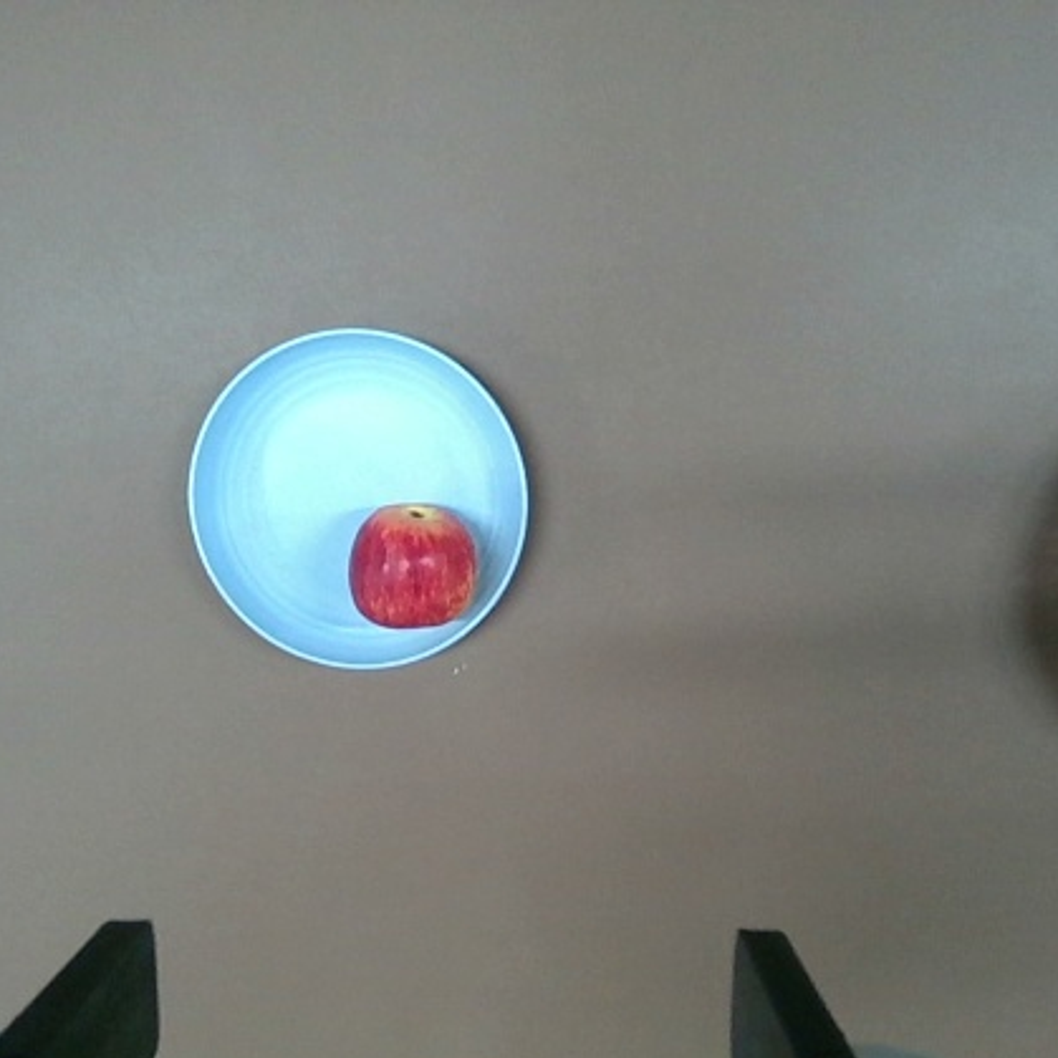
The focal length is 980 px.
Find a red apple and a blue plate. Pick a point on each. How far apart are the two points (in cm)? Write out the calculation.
Red apple: at (412, 561), depth ≈ 53.6 cm
Blue plate: at (344, 422), depth ≈ 57.9 cm
Gap across the image ≈ 9.6 cm
Depth gap = 57.9 − 53.6 = 4.3 cm
Total distance = √(gap across the image² + depth gap²) = √(9.6² + 4.3²) = 10.5 cm
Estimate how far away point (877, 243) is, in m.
0.552
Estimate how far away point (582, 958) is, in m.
0.657
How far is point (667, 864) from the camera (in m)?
0.640
